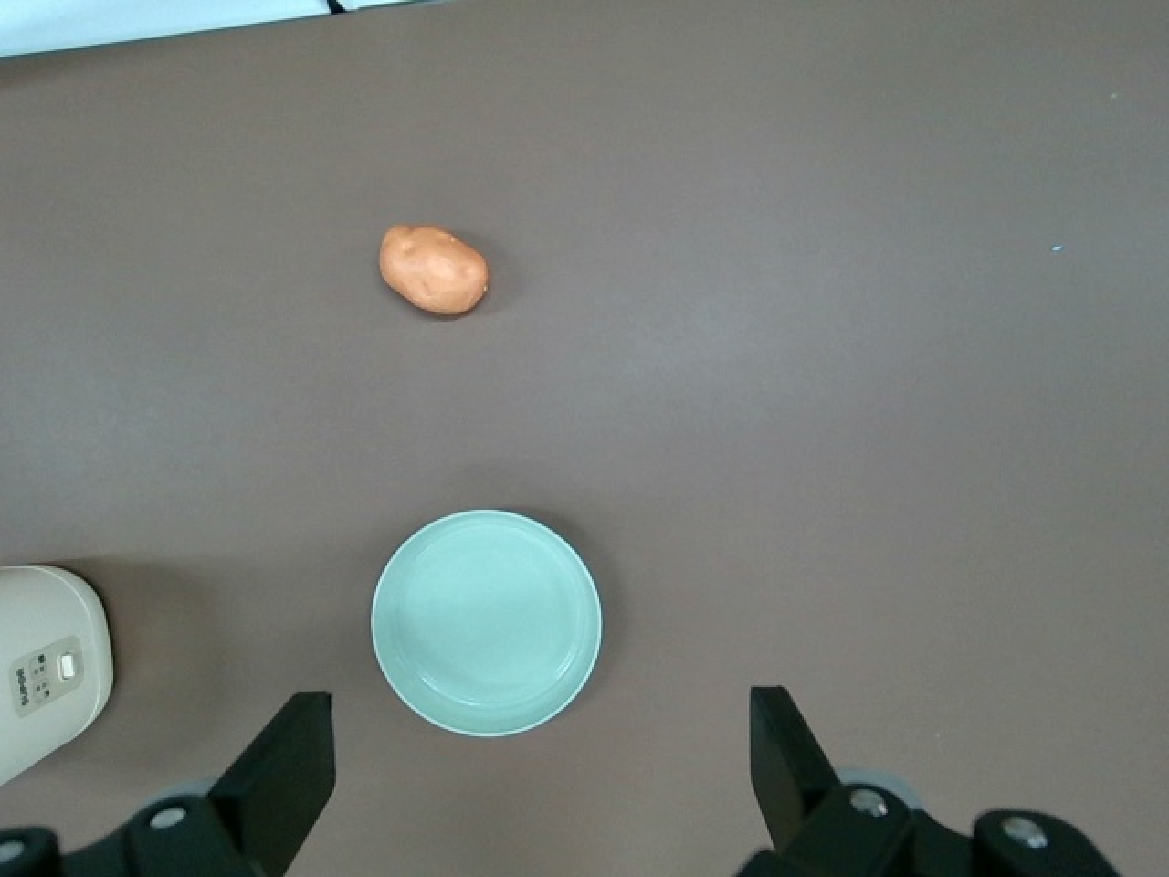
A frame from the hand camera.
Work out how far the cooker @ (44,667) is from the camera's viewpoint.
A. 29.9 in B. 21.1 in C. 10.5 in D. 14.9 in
B. 21.1 in
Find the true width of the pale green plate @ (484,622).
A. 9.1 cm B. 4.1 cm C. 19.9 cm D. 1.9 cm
C. 19.9 cm
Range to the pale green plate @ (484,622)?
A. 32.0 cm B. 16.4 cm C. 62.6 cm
C. 62.6 cm
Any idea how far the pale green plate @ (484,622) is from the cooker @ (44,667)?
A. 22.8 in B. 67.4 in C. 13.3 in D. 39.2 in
C. 13.3 in
